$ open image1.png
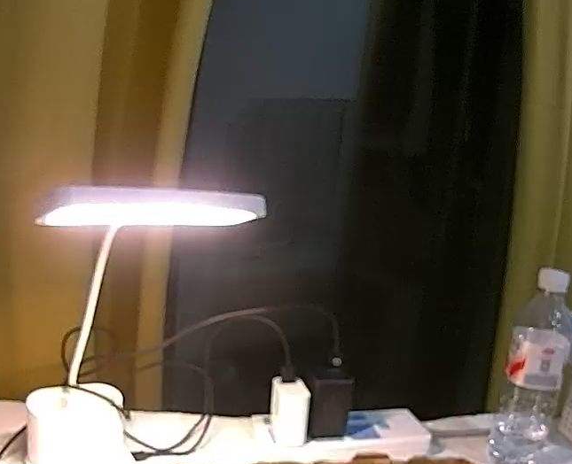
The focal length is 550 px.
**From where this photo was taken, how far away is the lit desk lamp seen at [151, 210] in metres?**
Approximately 0.324 metres

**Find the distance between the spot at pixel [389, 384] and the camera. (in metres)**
Approximately 1.122 metres

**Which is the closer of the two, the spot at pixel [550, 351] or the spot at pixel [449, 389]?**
The spot at pixel [550, 351]

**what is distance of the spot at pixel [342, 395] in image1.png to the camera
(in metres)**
Approximately 0.519 metres

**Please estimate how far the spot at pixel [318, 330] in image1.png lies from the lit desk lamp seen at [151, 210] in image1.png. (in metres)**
Approximately 0.711 metres

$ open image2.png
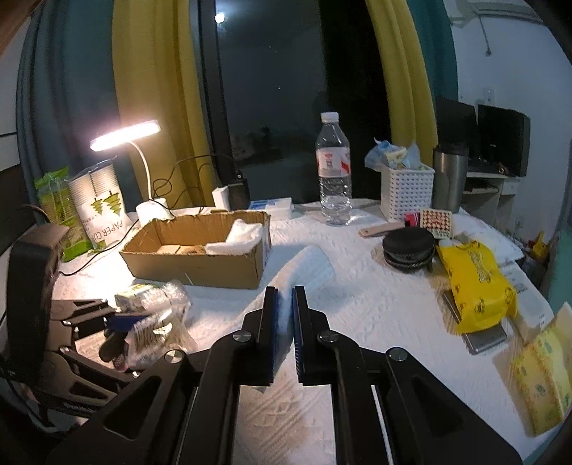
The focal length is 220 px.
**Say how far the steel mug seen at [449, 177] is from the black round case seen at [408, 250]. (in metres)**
Approximately 0.244 metres

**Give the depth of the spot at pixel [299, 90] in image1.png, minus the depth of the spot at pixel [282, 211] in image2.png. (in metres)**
0.442 metres

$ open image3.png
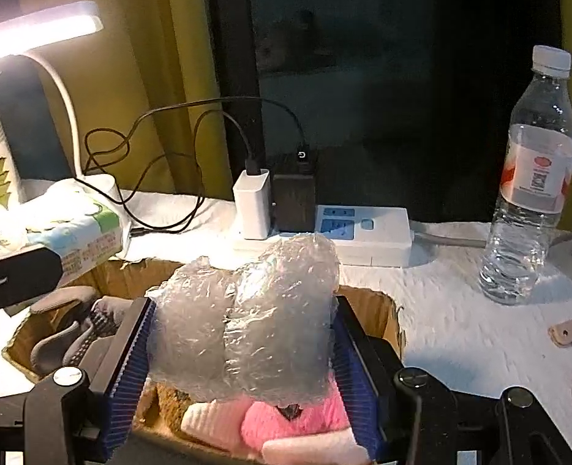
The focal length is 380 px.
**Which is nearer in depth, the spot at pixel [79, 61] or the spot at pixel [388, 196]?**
The spot at pixel [79, 61]

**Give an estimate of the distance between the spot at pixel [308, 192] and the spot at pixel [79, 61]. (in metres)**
Approximately 0.378 metres

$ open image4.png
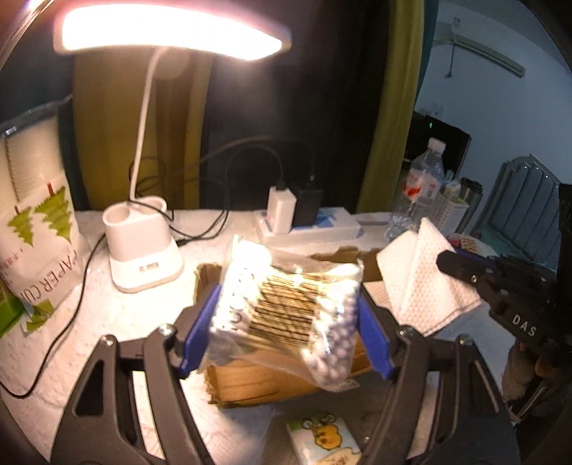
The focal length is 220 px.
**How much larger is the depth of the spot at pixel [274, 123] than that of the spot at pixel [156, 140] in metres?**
Approximately 0.327 metres

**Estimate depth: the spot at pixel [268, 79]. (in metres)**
Approximately 0.574 metres

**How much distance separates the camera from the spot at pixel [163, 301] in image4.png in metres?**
Approximately 0.218 metres

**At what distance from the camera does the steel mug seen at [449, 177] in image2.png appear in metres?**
Approximately 0.371 metres

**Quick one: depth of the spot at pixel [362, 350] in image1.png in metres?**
Approximately 1.076 metres

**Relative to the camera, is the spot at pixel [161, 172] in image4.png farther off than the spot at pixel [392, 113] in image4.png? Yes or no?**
No

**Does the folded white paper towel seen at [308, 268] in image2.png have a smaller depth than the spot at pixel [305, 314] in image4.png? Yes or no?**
No

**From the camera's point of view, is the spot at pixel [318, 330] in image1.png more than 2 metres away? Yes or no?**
No

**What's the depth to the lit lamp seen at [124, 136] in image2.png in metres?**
Approximately 0.319 metres

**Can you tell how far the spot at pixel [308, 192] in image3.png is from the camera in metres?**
Approximately 0.353 metres

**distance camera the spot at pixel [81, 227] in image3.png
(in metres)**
Approximately 0.140 metres

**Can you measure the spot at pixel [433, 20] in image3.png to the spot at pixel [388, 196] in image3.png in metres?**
Approximately 0.404 metres

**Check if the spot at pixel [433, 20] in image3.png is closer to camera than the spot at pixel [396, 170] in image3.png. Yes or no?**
Yes

